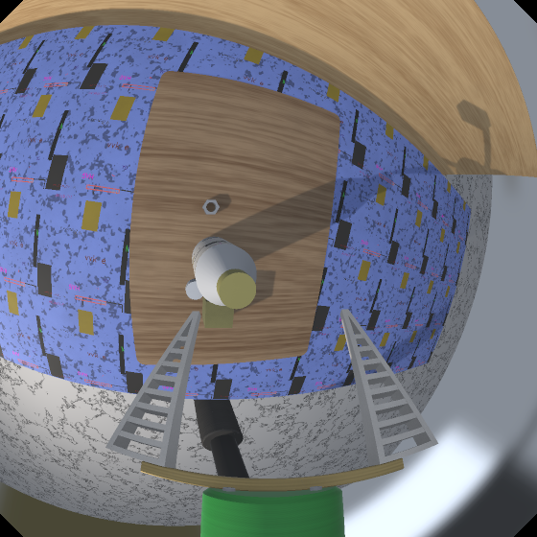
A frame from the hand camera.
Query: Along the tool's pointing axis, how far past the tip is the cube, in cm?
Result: About 9.1 centimetres
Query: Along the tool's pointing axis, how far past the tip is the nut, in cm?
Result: About 17.8 centimetres
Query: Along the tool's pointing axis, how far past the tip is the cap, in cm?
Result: About 11.7 centimetres
